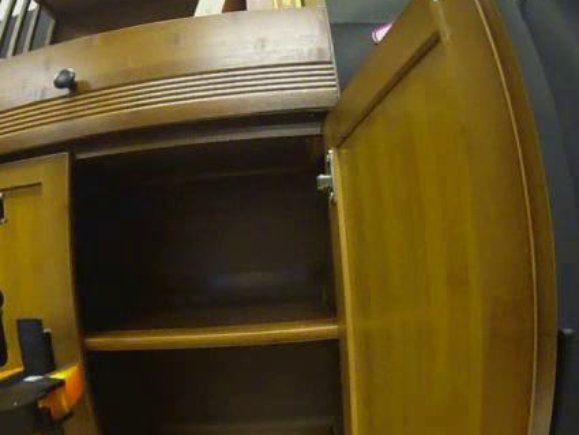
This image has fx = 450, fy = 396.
Depth estimate for the point at <518, 251>, please.
1. 1250 mm
2. 296 mm
3. 144 mm
4. 608 mm
3
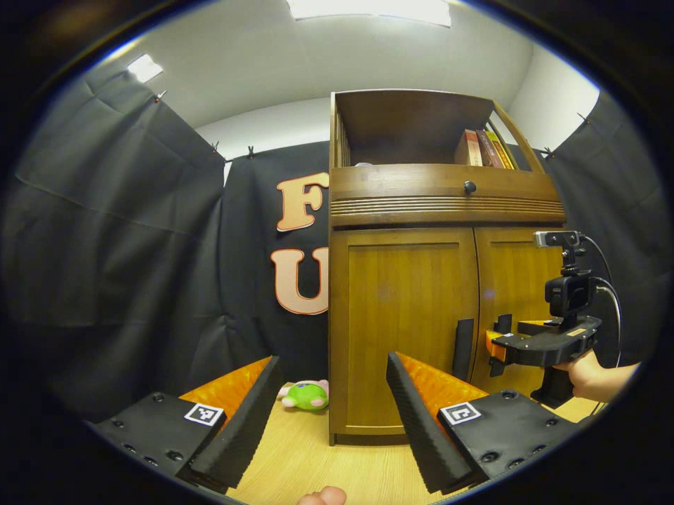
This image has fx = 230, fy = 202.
Depth estimate for the point at <320, 189>, please.
1. 1537 mm
2. 1030 mm
3. 462 mm
4. 690 mm
2
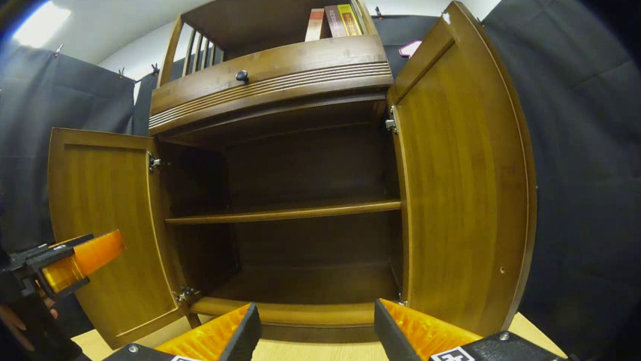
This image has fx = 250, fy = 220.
Depth estimate for the point at <422, 82>, please.
1. 259 mm
2. 557 mm
1
